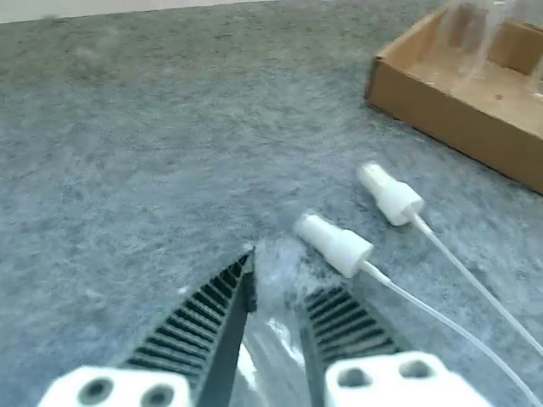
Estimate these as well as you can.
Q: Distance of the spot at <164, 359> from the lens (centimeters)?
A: Approximately 8.5 cm.
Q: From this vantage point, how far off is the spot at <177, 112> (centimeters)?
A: It's roughly 29.6 cm from the lens.
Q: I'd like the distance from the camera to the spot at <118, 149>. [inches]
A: It's roughly 10.5 in from the lens.
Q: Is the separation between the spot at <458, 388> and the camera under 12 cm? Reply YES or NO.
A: YES
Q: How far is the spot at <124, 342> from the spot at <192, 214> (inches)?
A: ~3.2 in
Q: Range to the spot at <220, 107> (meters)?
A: Roughly 0.304 m.
